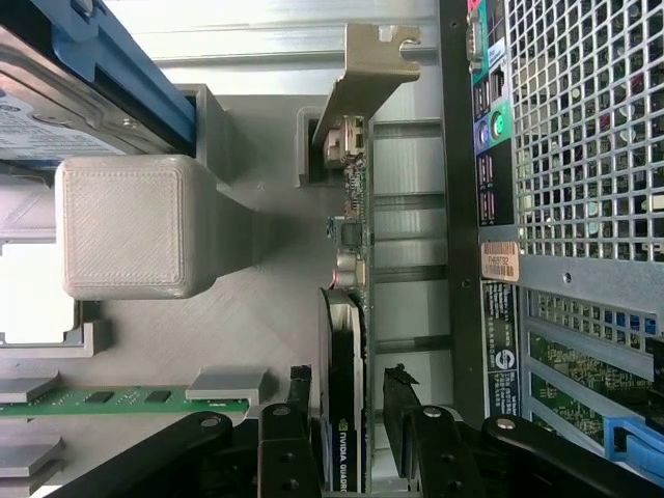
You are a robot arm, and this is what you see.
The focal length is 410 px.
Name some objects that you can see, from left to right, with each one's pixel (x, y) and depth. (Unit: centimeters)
hard drive: [74, 81], 9.9 cm
green ram module: [125, 399], 20.4 cm
white plastic block: [137, 226], 7.8 cm

